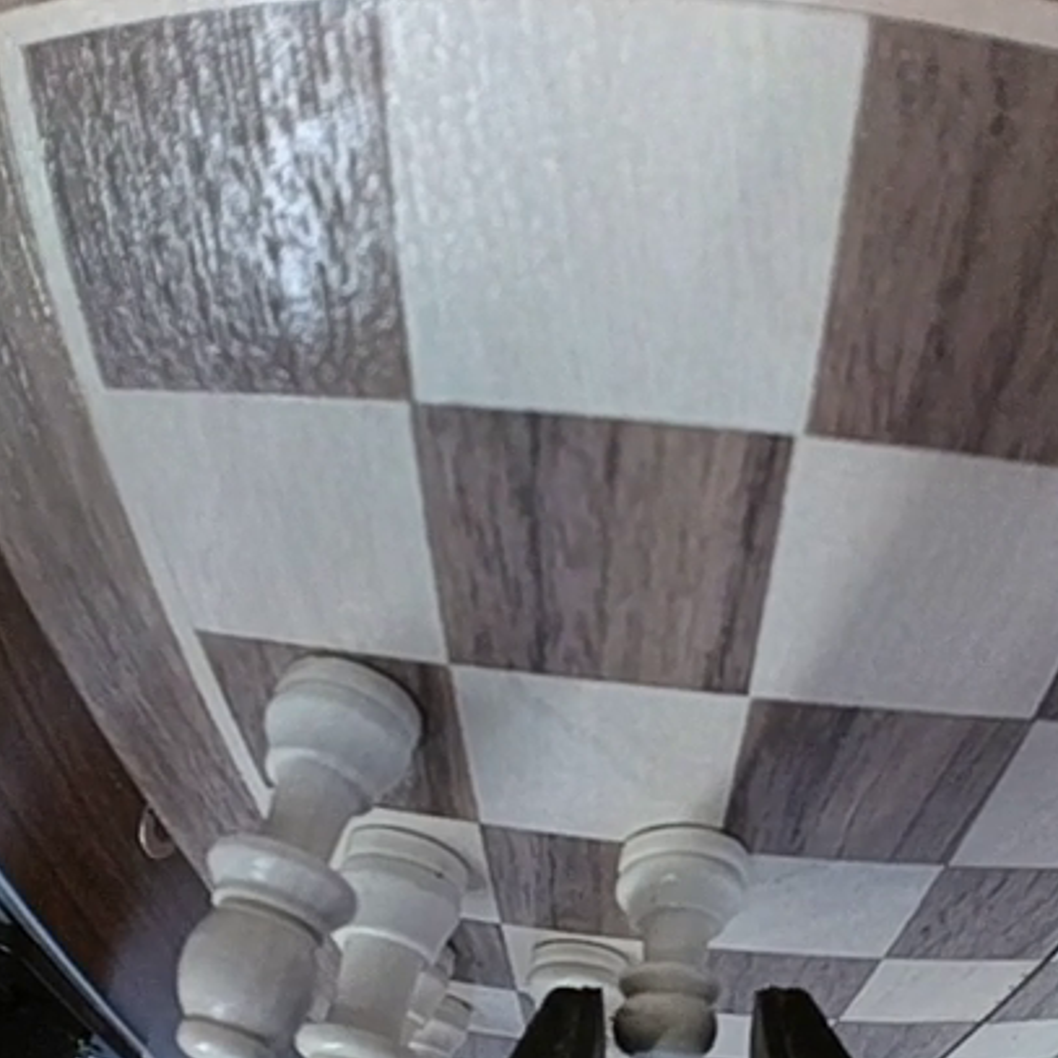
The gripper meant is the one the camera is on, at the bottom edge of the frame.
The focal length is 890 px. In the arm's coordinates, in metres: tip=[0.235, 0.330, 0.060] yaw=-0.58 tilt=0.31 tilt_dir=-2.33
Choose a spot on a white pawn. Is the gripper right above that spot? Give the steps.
White pawn: at (341, 723)
Going straight down, the gripper lands at: (677, 1033)
Gap right in the image ~ -0.033 m
Gap up in the image ~ 0.036 m
Image right, in the arm's axes = (cos(yaw), sin(yaw)) = (cos(-0.58), sin(-0.58)) = (0.836, -0.548)
Image up, in the arm's axes = (-sin(yaw), cos(yaw)) = (0.548, 0.836)
Move = gap right * image right + gap up * image up = -0.033 * (0.836, -0.548) + 0.036 * (0.548, 0.836) = (-0.008, 0.048) m
New position = tip + move = (0.235, 0.330) + (-0.008, 0.048) = (0.227, 0.378) m
Length of the move = sqrt((-0.008)**2 + 0.048**2) = 0.049 m
Lined up (within 0.02 m)? 0.049 >= 0.02, so no
